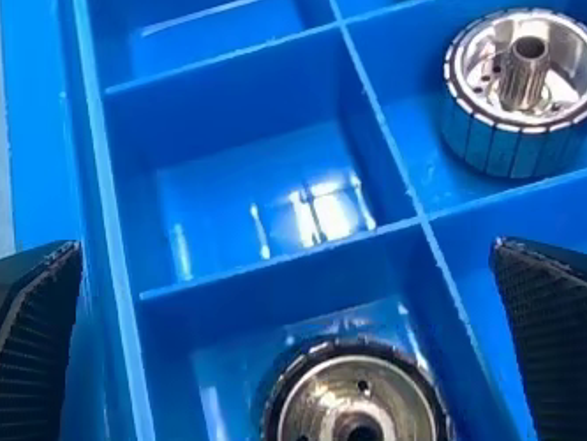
From the lens, the spot at pixel <85, 223> is about 12.2cm away.
The distance between the lens and the roller at <355, 438> is 13.8cm.
Seen from the camera, of the spot at pixel <321, 387> and the spot at pixel <254, 247> the further one is the spot at pixel <254, 247>.
